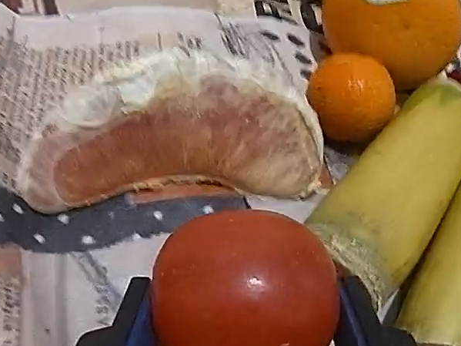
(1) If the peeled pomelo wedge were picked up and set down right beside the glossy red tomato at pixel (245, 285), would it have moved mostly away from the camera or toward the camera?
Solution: Toward the camera
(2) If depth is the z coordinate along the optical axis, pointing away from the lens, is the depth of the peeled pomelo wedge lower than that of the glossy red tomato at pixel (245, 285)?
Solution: No
